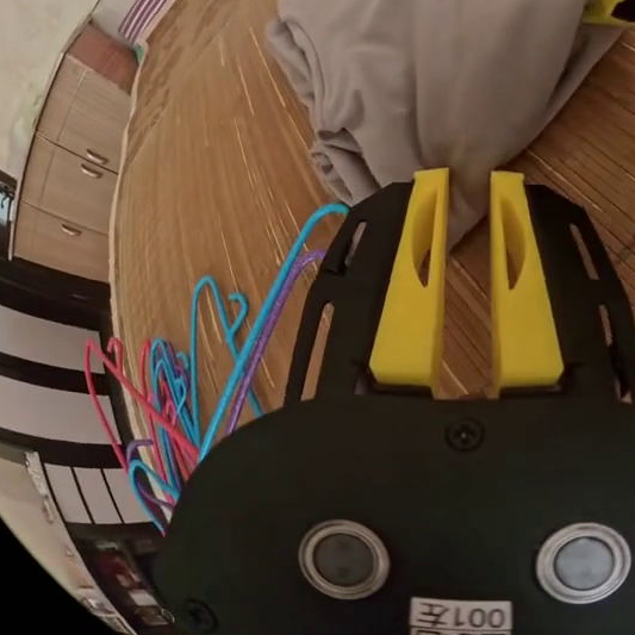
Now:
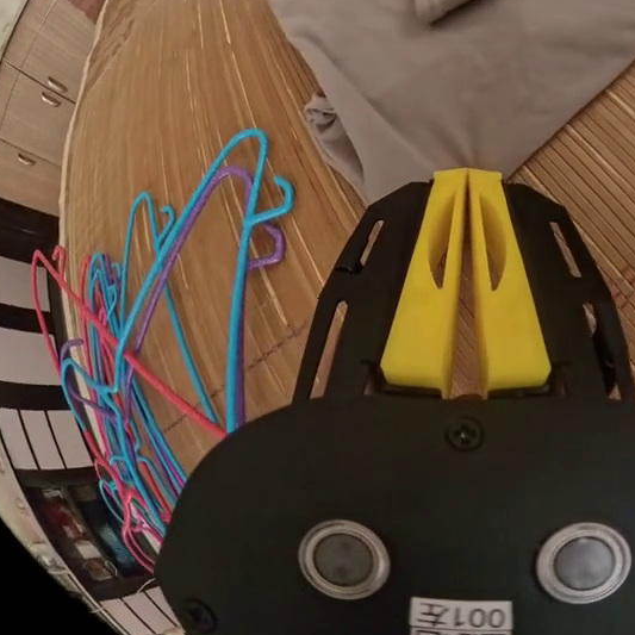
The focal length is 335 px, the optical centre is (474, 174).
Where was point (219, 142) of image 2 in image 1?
[292, 220]
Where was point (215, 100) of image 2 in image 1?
[278, 172]
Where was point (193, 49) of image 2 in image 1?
[242, 116]
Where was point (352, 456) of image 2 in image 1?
on the gripper
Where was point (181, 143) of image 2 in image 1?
[244, 221]
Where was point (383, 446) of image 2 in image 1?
on the gripper
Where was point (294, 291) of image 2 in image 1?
hidden
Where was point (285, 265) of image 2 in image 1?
hidden
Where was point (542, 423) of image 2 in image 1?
on the gripper
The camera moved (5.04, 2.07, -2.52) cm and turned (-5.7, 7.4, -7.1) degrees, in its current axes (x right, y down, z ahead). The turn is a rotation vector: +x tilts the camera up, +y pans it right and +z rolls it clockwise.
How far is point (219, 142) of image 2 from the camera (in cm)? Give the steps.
Match in image 1: (292, 220)
Lens distortion: too large to triangulate
Depth ≈ 24.3 cm
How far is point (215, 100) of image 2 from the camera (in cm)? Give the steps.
Match in image 1: (278, 172)
Lens distortion: too large to triangulate
Depth ≈ 26.3 cm
